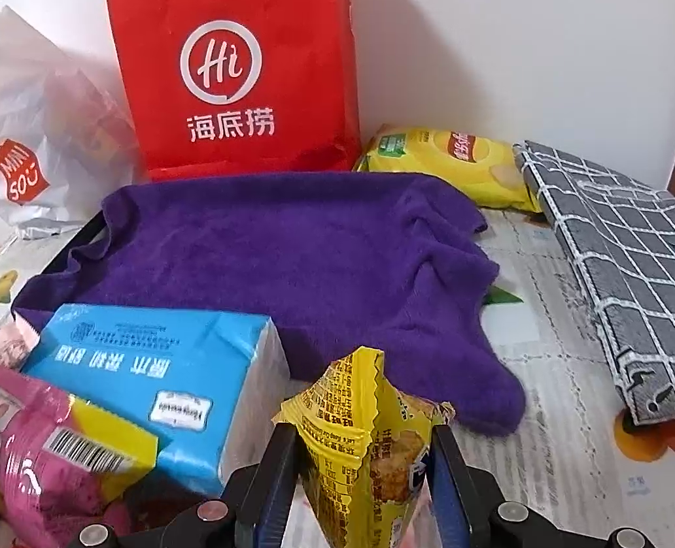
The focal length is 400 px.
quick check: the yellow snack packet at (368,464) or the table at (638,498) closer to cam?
yellow snack packet

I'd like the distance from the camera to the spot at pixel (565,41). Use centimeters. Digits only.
35.6

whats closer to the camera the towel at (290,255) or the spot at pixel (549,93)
towel at (290,255)

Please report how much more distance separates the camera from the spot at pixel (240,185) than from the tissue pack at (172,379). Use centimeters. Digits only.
22.5

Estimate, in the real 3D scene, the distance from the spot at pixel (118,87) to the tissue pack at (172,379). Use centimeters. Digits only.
46.0

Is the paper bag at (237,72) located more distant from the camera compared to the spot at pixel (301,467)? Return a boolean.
true

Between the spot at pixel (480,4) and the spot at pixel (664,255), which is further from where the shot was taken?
spot at pixel (480,4)

